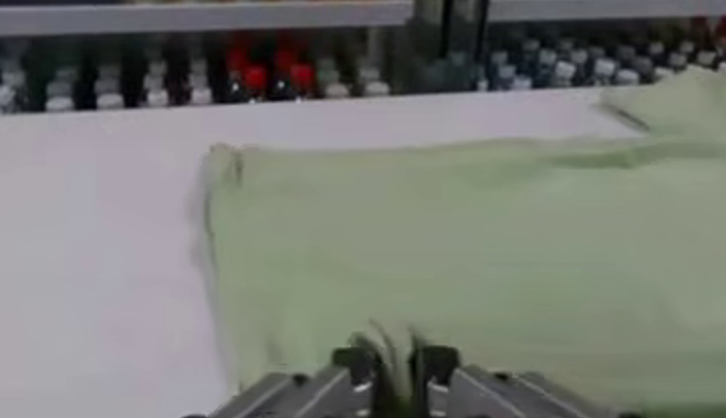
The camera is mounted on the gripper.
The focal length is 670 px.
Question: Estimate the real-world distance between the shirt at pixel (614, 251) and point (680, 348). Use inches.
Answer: 3.1in

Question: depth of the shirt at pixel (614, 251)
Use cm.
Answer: 38.5cm

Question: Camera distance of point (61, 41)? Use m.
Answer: 1.128m

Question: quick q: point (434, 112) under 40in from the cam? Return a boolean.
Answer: true

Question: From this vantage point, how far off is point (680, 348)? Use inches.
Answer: 12.5in

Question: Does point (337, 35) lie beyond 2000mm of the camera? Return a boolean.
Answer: false

